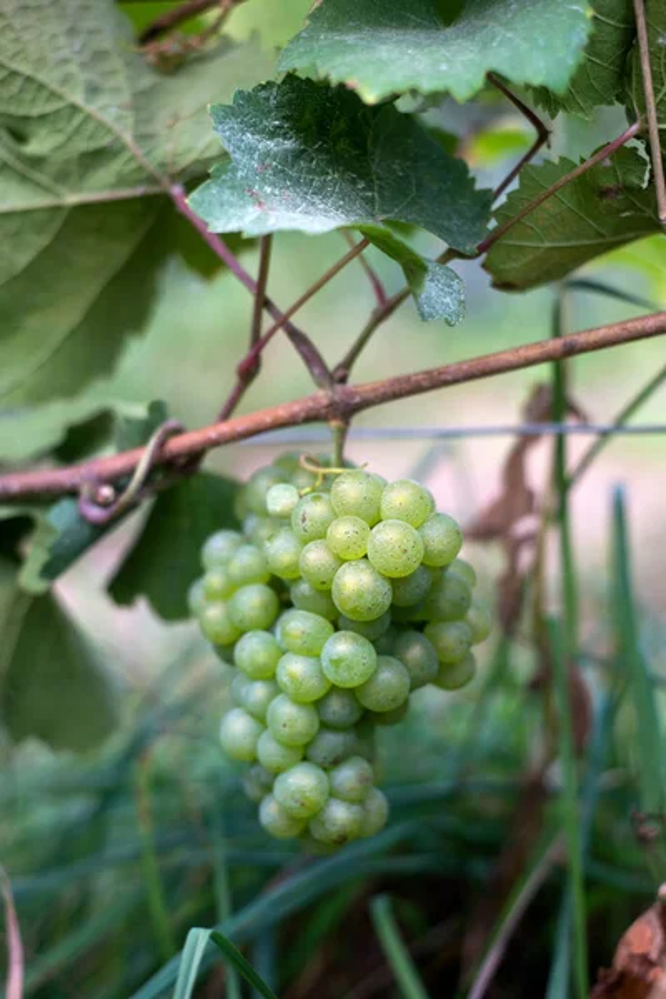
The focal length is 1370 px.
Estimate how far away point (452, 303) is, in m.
0.330
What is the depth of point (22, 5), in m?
0.399
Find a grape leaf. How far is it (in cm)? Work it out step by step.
Position in the image: (337, 173)
Opposite edges: (220, 137), (487, 217)
Size in the image = sqrt((487 - 220)**2 + (217 - 137)**2) = 279 px
True size ~ 7.0 cm
Depth = focal length * true size / size in the image = 1370 * 7.0 / 279 = 34.4 cm
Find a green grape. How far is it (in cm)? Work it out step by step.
Position in the image: (362, 591)
Opposite edges: (342, 566), (380, 616)
Size in the image = sqrt((380 - 342)**2 + (616 - 566)**2) = 63 px
True size ~ 1.5 cm
Depth = focal length * true size / size in the image = 1370 * 1.5 / 63 = 32.6 cm
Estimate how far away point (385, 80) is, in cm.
30.7
